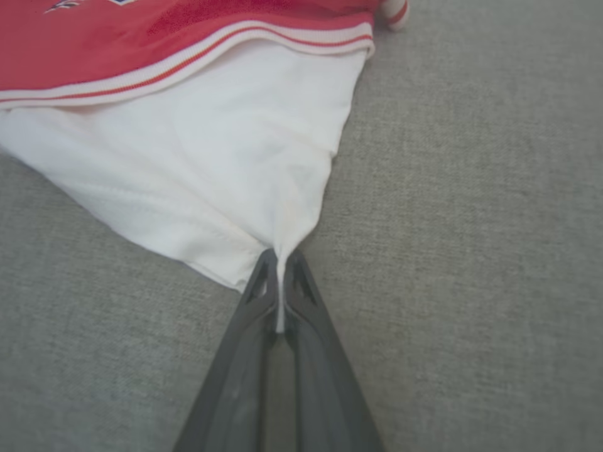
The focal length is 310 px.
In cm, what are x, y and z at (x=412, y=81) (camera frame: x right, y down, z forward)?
(4.7, -6.1, 13.7)

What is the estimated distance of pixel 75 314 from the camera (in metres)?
0.107

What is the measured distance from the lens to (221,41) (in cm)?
14.1

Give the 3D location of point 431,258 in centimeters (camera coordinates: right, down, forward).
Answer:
(4.5, 1.1, 10.7)

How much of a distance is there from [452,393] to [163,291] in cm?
10.4

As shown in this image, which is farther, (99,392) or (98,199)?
(98,199)

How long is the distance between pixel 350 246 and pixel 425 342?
1.58 inches

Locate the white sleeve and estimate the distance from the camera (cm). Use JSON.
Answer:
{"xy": [191, 157], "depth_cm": 12.8}

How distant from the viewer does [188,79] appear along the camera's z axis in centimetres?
14.1

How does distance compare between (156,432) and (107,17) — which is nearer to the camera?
(156,432)

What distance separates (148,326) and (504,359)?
0.120 meters

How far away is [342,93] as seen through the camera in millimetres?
138

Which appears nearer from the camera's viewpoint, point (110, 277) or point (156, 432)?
point (156, 432)

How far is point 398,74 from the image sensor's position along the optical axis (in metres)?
0.139

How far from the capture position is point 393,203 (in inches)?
4.47

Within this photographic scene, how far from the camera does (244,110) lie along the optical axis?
0.438 feet

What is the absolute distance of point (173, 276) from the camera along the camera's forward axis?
11.3 centimetres
